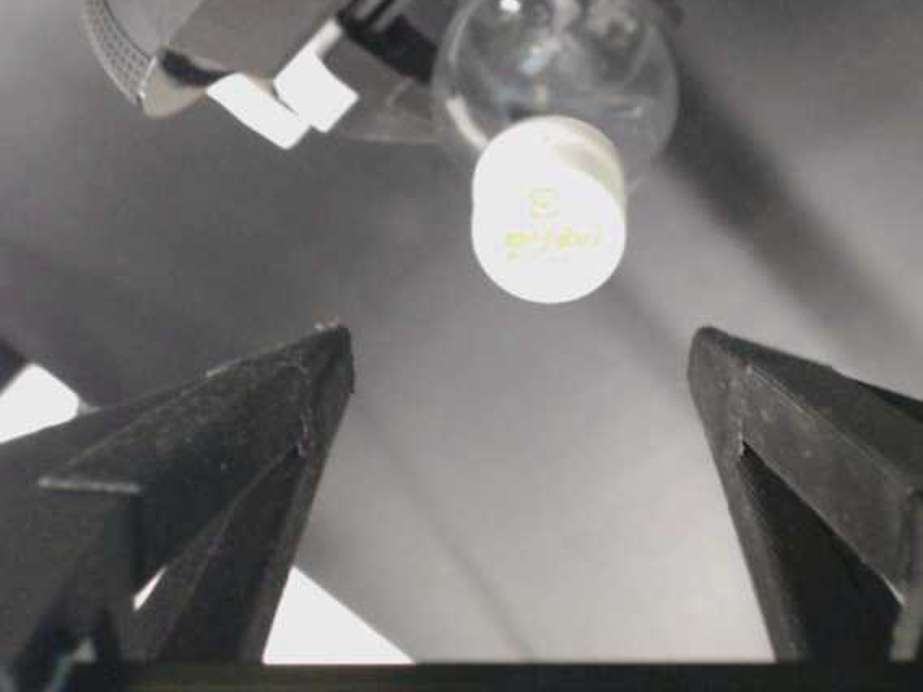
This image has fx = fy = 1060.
Question: the white bottle cap near 548,213 broader than 7 cm
(A) Yes (B) No
Answer: B

Question: how far away is the white bottle cap near 548,213 from the camera in this shot
(A) 36.9 cm (B) 69.0 cm (C) 19.8 cm
Answer: C

